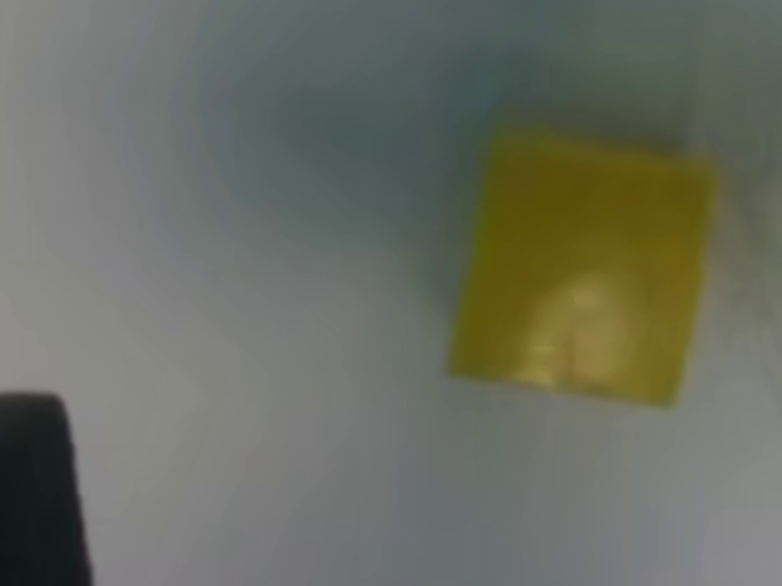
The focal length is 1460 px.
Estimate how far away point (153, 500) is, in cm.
28.9
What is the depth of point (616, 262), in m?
0.249
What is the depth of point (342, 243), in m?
0.288
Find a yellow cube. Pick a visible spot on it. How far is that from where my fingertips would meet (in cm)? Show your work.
Where the fingertips would meet: at (627, 442), depth ~ 12.4 cm
Yellow cube: at (591, 231), depth ~ 24.9 cm
Ahead = object depth - fingertip depth = 24.9 - 12.4 = 12.5 cm
Right of the fingertips ~ -0.3 cm
Down from the fingertips ~ -0.5 cm
Straight-line distance = sqrt(ahead**2 + right**2 + down**2) = sqrt(12.5**2 + (-0.3)**2 + (-0.5)**2) = 12.5 cm
